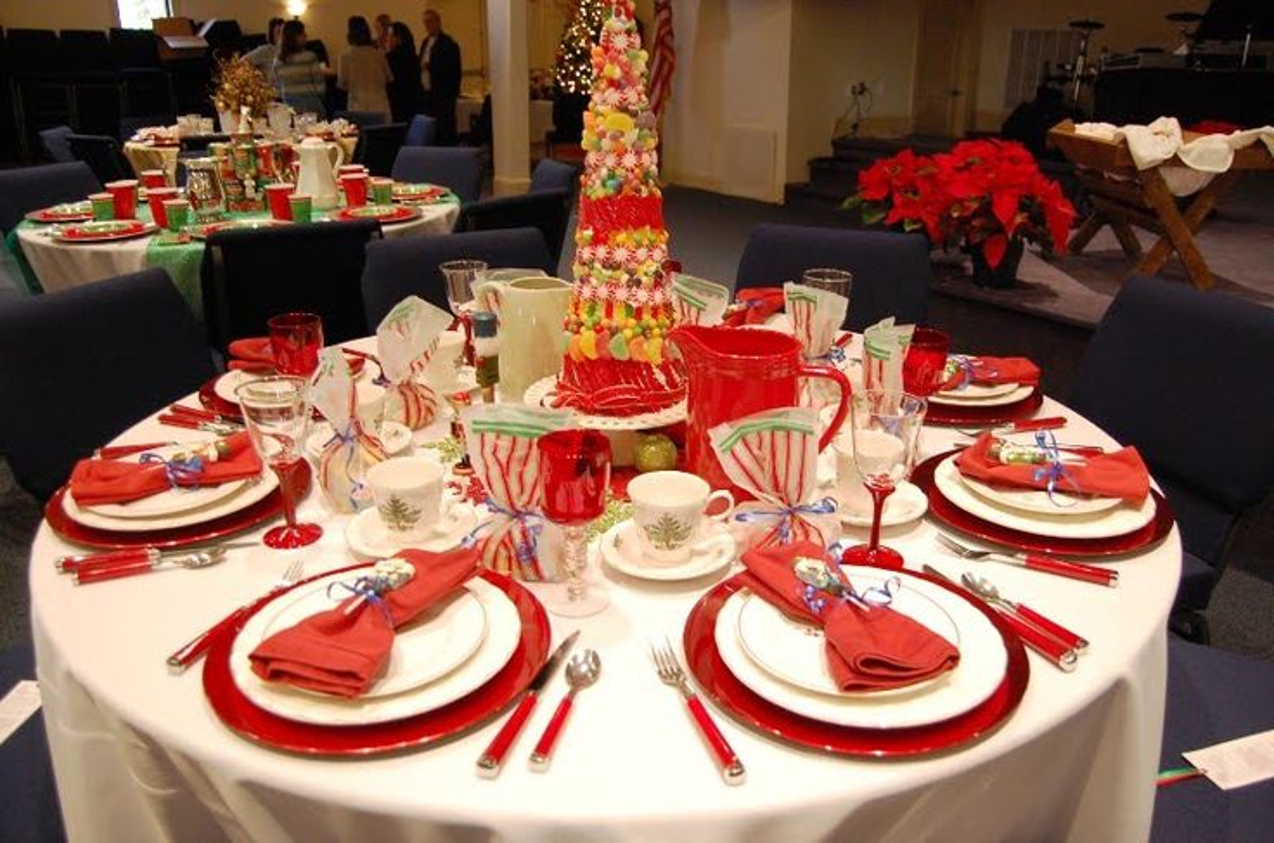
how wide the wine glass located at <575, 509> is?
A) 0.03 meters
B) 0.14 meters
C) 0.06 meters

C

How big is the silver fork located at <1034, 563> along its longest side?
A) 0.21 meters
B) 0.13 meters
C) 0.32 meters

A

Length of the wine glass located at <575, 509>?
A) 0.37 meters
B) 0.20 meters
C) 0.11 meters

B

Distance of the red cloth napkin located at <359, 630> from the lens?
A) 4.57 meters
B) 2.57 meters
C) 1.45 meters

C

